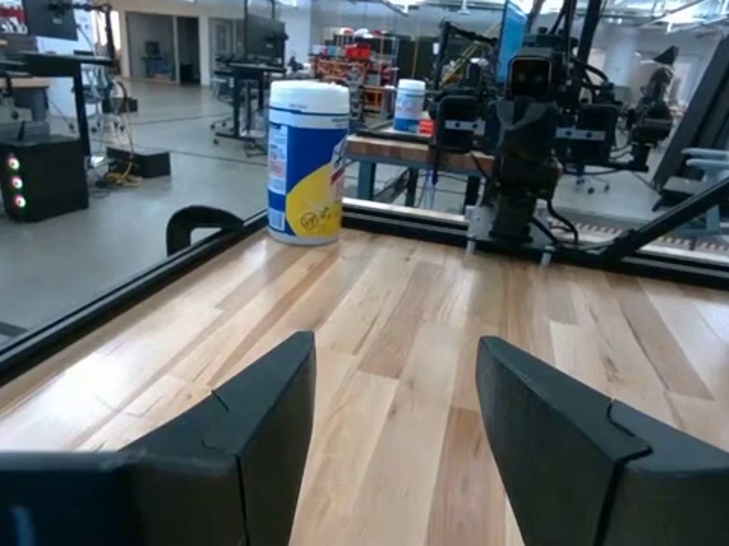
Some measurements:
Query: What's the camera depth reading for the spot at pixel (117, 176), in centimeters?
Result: about 416.5 centimeters
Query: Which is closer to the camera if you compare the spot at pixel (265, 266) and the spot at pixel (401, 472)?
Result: the spot at pixel (401, 472)
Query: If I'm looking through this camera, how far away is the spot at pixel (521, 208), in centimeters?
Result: about 71.0 centimeters
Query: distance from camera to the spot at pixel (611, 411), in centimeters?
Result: about 7.1 centimeters
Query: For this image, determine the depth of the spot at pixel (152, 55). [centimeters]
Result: about 534.2 centimeters
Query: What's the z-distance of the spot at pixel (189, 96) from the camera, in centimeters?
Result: about 547.3 centimeters
